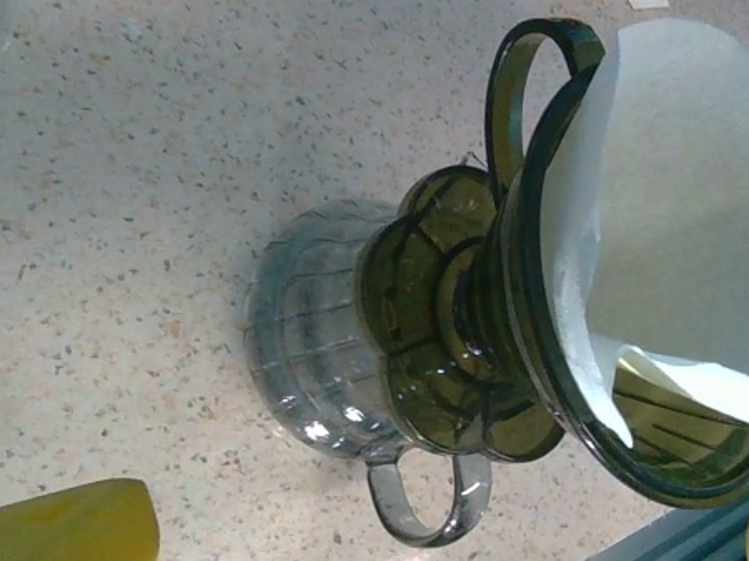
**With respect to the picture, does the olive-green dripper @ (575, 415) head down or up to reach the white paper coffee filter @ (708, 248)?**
up

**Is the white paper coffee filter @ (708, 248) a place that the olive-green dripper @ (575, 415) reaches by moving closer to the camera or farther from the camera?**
farther

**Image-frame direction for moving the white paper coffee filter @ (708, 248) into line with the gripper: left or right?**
left

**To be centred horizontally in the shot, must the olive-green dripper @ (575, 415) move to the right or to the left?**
left

